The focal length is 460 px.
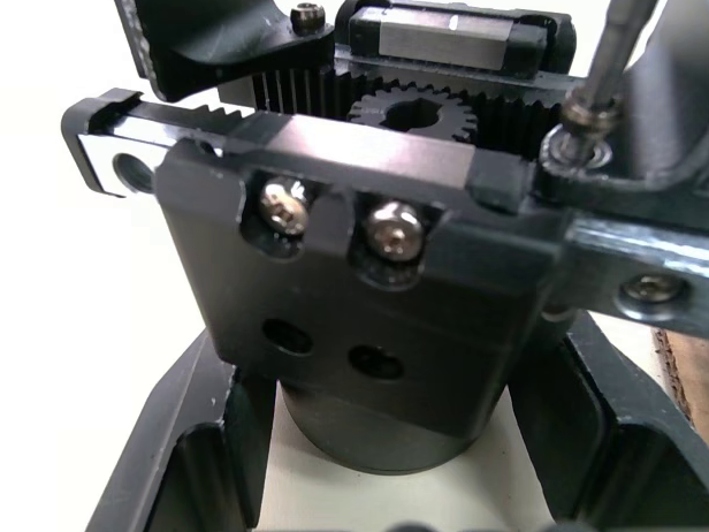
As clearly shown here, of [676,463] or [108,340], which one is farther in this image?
[108,340]

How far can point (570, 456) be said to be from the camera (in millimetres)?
64

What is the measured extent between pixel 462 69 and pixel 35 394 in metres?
0.102

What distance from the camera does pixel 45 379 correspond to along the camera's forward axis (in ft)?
0.312

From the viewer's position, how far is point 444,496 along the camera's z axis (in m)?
0.082

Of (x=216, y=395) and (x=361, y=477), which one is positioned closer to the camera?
(x=216, y=395)

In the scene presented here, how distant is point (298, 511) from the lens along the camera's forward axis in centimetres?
8.0

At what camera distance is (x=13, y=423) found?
8.8 centimetres

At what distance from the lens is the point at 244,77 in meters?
0.064

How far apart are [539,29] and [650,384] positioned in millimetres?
51

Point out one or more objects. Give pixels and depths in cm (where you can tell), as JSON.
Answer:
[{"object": "central gear", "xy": [399, 101], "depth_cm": 6.0}, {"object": "screw", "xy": [579, 149]}]

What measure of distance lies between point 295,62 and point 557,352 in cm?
5.5

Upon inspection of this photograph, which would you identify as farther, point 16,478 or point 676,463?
point 16,478

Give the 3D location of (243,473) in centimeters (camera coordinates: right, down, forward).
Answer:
(-1.6, 2.9, 6.4)

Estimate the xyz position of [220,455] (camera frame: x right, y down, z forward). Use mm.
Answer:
(-18, 25, 60)

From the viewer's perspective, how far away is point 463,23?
63mm

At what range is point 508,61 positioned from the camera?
0.203 feet

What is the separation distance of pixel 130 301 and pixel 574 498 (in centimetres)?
10.0
